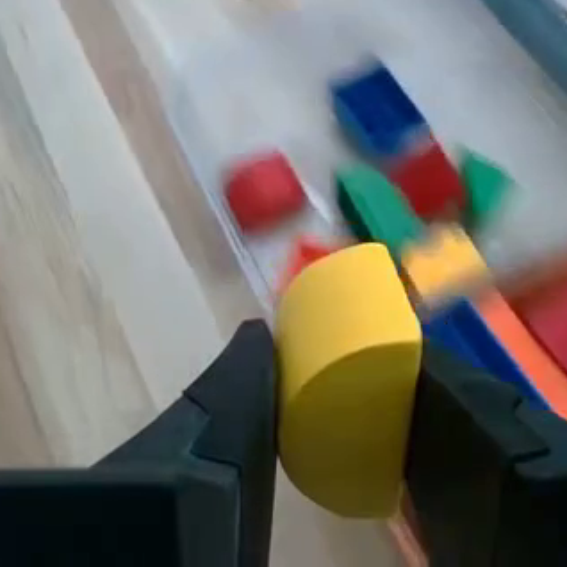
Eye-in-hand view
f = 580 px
To grasp the blue block near <377, 113>, what opening width is needed? Answer: approximately 3.6 cm
Along its longest axis, how long is the yellow block near <350, 337>? Answer: approximately 4.4 cm
For a two-finger grasp, how wide is the yellow block near <350, 337>? Answer: approximately 2.0 cm
Straight-line distance, the yellow block near <350, 337> to the blue block near <377, 113>? Answer: approximately 22.5 cm
